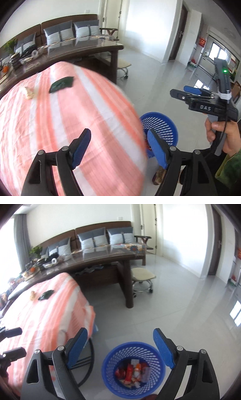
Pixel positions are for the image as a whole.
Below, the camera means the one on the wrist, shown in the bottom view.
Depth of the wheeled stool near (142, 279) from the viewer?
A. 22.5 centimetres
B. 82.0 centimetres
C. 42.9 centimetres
B.
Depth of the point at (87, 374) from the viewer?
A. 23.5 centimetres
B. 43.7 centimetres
B.
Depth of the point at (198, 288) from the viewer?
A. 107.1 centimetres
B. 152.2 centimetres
A.
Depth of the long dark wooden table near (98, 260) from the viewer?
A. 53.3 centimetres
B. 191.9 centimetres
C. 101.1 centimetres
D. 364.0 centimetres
A.
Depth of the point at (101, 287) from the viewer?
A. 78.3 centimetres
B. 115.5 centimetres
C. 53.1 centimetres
B.
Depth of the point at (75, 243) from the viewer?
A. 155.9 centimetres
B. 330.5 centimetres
A.
